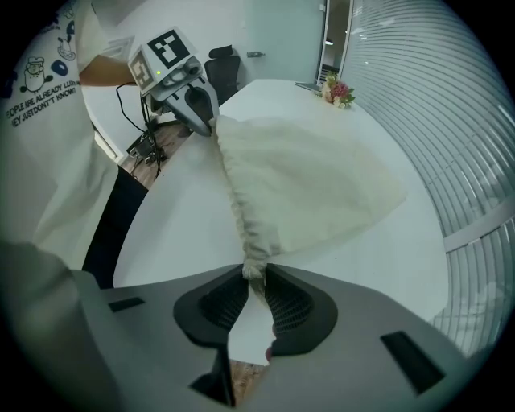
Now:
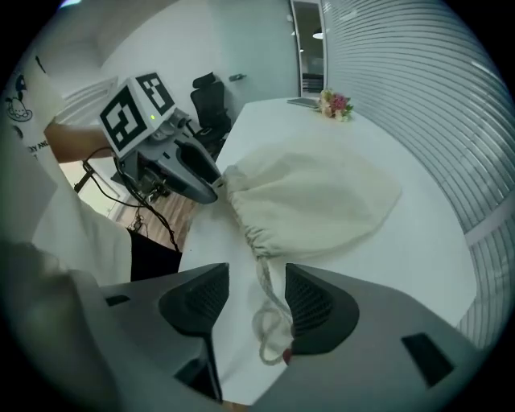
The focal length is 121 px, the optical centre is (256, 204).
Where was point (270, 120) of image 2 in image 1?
[270, 94]
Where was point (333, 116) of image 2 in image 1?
[332, 101]
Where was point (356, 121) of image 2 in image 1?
[354, 112]
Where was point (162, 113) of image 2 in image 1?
[170, 66]
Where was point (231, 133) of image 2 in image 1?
[230, 99]
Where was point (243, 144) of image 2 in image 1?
[236, 108]
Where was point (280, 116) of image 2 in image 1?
[281, 93]
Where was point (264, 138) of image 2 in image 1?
[256, 106]
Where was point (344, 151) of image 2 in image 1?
[327, 126]
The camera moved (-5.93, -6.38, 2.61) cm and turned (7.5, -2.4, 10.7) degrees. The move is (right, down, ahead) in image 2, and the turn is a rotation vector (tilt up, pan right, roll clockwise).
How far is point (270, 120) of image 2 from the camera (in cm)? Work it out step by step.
Match in image 1: (270, 94)
Lens distortion: too large to triangulate
Depth by eye: about 41.0 cm
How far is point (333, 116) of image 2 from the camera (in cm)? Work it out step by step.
Match in image 1: (332, 101)
Lens distortion: too large to triangulate
Depth by eye: about 36.6 cm
